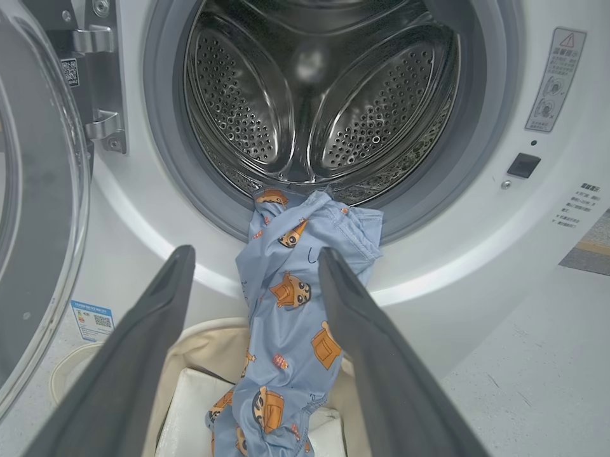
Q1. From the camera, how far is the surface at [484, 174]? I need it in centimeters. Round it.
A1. 33

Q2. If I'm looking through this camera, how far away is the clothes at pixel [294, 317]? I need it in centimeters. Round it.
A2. 38

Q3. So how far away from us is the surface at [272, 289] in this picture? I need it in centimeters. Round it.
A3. 38

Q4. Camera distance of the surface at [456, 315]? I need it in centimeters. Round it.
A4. 42

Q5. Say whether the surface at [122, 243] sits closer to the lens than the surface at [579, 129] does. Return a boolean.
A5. false

